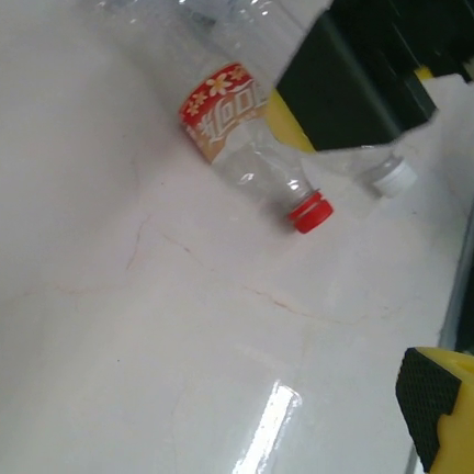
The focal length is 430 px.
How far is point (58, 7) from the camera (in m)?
0.37
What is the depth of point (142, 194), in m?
0.31
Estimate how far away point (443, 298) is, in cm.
34.3
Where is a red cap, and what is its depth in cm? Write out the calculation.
Location: (314, 211)
Opposite edges: (295, 226), (327, 201)
Size in the image = sqrt((327 - 295)^2 + (226 - 201)^2) = 41 px
True size: about 2.8 cm
Depth = focal length * true size / size in the image = 430 * 2.8 / 41 = 29.4 cm
